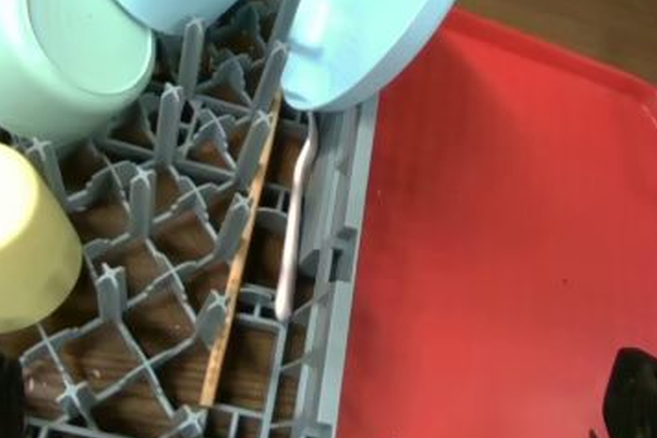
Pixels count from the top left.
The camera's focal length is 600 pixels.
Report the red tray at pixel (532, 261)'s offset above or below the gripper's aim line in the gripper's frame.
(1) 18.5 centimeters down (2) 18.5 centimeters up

(1)

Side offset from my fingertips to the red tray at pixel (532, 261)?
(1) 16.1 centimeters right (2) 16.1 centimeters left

(1)

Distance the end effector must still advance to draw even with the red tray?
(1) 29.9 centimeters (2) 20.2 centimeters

(1)

